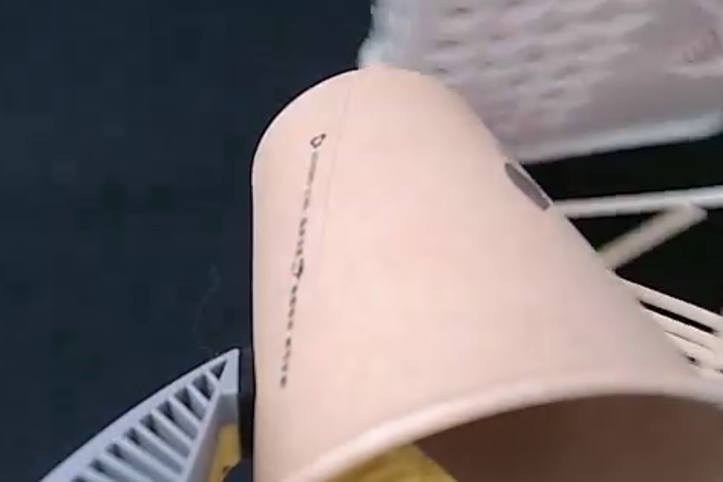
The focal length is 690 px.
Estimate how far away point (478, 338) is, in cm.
8.8
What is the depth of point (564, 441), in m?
0.137
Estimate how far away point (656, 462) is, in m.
0.120
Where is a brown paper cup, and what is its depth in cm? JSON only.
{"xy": [451, 349], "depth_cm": 8.7}
